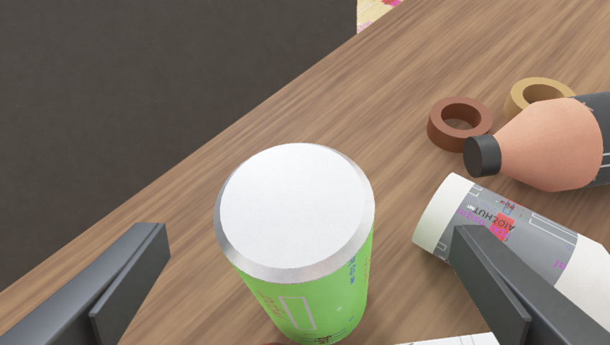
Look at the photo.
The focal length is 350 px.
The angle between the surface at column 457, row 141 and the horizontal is 90 degrees.
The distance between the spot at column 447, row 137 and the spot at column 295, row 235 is 203 mm.
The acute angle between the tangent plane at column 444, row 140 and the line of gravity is 0 degrees.
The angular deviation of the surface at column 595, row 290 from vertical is 51 degrees.
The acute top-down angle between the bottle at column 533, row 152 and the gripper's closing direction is 6 degrees.
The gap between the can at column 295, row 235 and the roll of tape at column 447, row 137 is 128 mm.
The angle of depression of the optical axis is 53 degrees.
